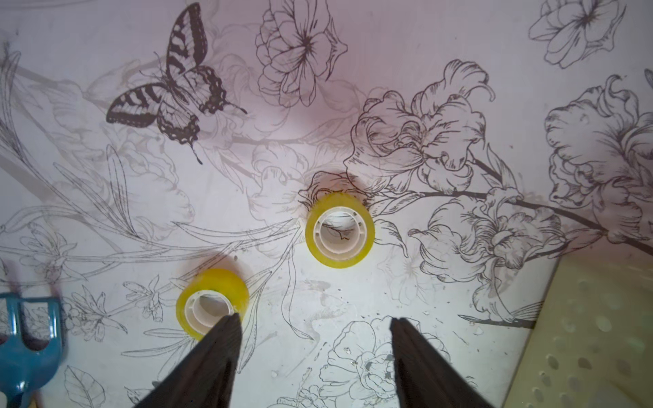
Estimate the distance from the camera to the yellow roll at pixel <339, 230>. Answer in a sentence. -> Relative to the camera, the yellow roll at pixel <339, 230> sits at a depth of 16.8 cm.
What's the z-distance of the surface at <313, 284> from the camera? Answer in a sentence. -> Relative to the camera, the surface at <313, 284> sits at a depth of 17.7 cm.
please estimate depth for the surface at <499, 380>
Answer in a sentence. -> The range from the camera to the surface at <499, 380> is 19.6 cm.
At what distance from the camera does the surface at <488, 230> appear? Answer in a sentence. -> The distance from the camera to the surface at <488, 230> comes out to 16.8 cm.
